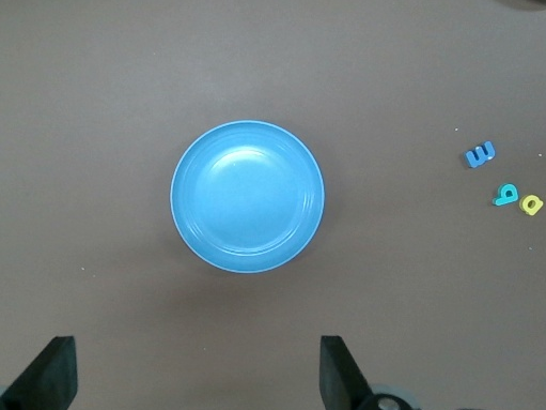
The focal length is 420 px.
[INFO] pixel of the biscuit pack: no biscuit pack in this image
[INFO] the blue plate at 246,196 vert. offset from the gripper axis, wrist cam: up: 1.8 cm
